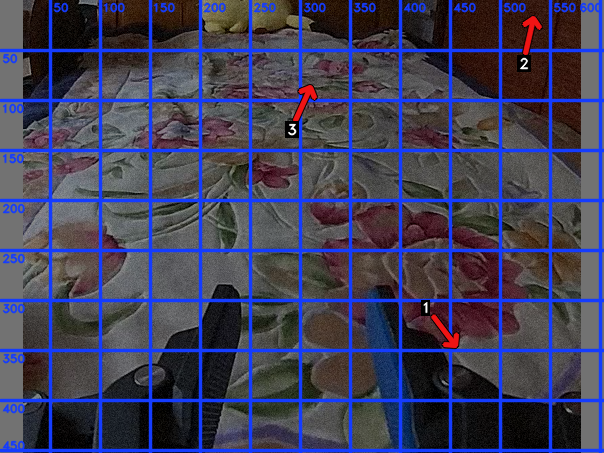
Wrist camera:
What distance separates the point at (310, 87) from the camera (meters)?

1.104 meters

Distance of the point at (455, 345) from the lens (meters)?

0.374 meters

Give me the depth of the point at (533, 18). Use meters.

1.030 meters

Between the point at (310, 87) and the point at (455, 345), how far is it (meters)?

0.891 meters

